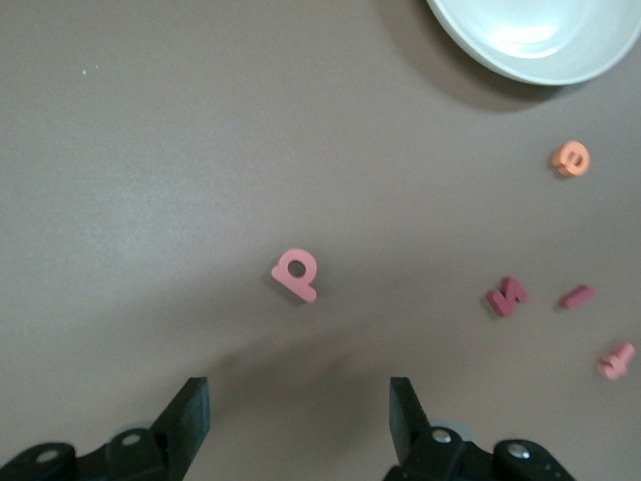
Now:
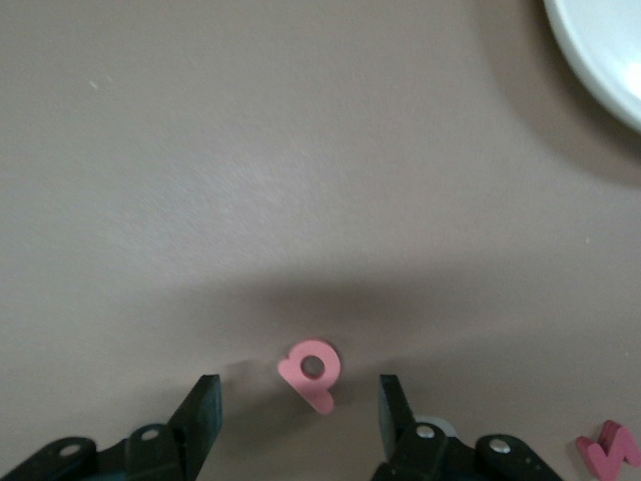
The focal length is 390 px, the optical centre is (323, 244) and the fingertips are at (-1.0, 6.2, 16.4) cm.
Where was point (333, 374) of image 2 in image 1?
[312, 272]
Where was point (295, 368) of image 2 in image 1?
[284, 270]
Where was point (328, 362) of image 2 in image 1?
[308, 264]
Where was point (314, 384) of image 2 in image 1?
[300, 280]
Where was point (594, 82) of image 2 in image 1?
[461, 41]
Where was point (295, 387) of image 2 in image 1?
[287, 284]
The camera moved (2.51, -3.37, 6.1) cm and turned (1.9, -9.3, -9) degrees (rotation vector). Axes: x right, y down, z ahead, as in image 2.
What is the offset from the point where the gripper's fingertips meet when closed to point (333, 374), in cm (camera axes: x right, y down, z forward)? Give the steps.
Match in image 1: (312, 272)
Lens distortion: small
With the camera's turn undone = (312, 272) rotated by (-1.9, 9.3, 9) degrees = (370, 288)
Parallax in y = 288 - 374 = -86 px
Pixels from centre = 288 - 244 = 44 px
Depth = (focal length * move down - pixels from centre * move ahead) / parallax = (390 * (-3.37) - 44 * 6.1) / (-86) = (-1314.3 - 268.4) / (-86) = -1582.7 / (-86) = 18.4 cm
Right of the camera = (x - centre x) * depth / focal length = (333 - 323) * 18.4 / 390 = 0.5 cm
Down from the camera = (y - centre y) * depth / focal length = (374 - 244) * 18.4 / 390 = 6.1 cm
From the fingertips = (right, down, depth) - fingertips = (0.5, 6.1, 18.4) - (-1.0, 6.2, 16.4) = (1.5, -0.1, 2.0) cm
Would closing now pinch that exact spot? no
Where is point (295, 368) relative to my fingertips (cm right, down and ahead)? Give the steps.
Match in image 1: (284, 270)
Lens distortion: small
With the camera's turn undone = (284, 270) rotated by (-1.9, 9.3, 9) degrees = (343, 281)
Parallax in y = 281 - 368 = -87 px
Pixels from centre = 281 - 244 = 37 px
Depth = (focal length * move down - pixels from centre * move ahead) / parallax = (390 * (-3.37) - 37 * 6.1) / (-87) = (-1314.3 - 225.7) / (-87) = -1540 / (-87) = 17.7 cm
Right of the camera = (x - centre x) * depth / focal length = (295 - 323) * 17.7 / 390 = -1.3 cm
Down from the camera = (y - centre y) * depth / focal length = (368 - 244) * 17.7 / 390 = 5.6 cm
From the fingertips = (right, down, depth) - fingertips = (-1.3, 5.6, 17.7) - (-1.0, 6.2, 16.4) = (-0.3, -0.6, 1.3) cm
Would closing now pinch that exact spot? maybe
